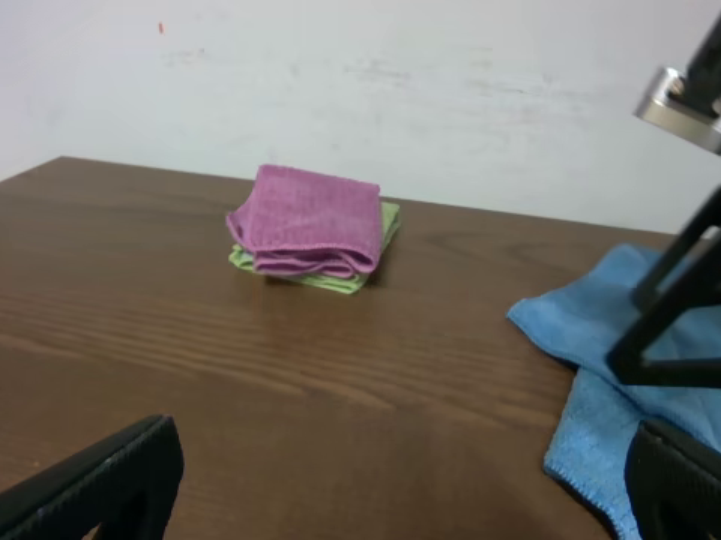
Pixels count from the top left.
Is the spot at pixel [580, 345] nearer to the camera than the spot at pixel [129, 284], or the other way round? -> The spot at pixel [580, 345] is nearer the lens.
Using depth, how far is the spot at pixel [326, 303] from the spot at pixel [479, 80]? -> ~0.338 m
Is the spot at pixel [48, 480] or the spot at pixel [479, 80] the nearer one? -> The spot at pixel [48, 480] is nearer the lens.
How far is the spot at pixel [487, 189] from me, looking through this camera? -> The depth is 0.627 m.
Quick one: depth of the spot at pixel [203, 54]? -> That's 0.630 m.
